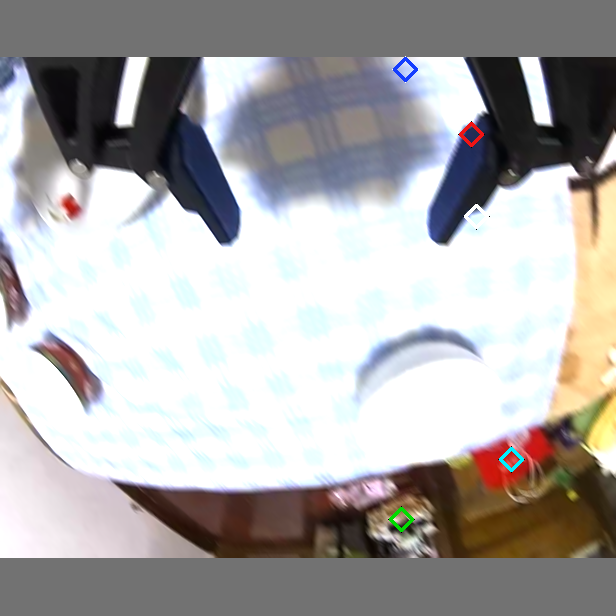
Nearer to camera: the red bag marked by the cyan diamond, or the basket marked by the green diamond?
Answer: The red bag.
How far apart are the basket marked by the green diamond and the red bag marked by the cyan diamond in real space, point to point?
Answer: 487 mm.
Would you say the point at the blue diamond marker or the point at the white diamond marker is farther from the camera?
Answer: The point at the white diamond marker.
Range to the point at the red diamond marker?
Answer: 64 mm.
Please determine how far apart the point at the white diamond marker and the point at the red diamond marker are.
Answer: 163 mm.
